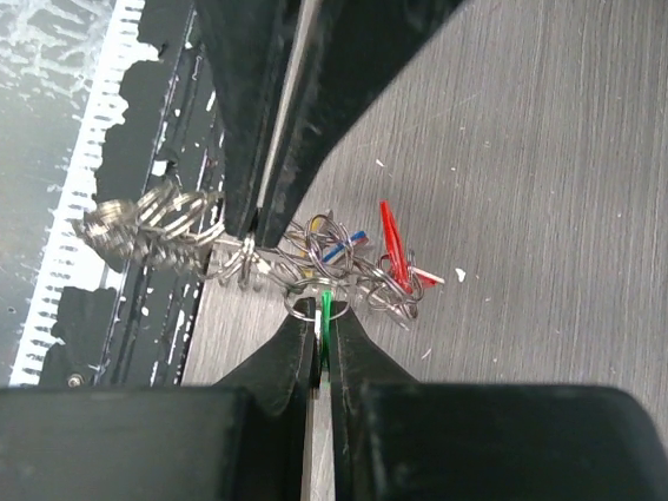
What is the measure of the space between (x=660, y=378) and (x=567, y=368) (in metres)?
0.07

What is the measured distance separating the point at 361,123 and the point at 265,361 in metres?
0.31

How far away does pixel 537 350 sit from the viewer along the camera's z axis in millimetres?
343

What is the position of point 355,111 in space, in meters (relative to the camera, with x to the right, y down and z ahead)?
(0.004, -0.025, 0.083)

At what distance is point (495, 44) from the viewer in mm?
381

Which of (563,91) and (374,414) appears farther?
(563,91)

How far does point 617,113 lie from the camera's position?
1.213 feet

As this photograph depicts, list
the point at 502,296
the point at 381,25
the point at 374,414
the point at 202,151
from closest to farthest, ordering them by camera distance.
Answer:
1. the point at 374,414
2. the point at 381,25
3. the point at 502,296
4. the point at 202,151

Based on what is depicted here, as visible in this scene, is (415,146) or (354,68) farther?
(415,146)

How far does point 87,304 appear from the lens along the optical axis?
1.162 ft

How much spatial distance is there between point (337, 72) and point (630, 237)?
0.36 metres

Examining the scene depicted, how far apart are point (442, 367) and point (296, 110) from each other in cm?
29.6

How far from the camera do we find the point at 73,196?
1.208ft

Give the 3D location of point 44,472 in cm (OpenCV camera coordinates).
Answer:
(-2.0, 1.5, 3.0)

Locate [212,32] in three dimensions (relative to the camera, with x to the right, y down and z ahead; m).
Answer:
(-0.019, -0.035, 0.073)

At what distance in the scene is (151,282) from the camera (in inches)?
14.11

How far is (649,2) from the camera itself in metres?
0.38

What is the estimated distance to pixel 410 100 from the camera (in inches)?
14.79

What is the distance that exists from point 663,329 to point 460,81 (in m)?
0.24

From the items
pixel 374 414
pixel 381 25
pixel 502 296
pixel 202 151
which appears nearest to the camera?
pixel 374 414

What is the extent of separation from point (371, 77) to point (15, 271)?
1.269 ft

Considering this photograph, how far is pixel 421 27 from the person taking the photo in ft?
0.22

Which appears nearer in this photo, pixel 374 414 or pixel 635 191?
pixel 374 414
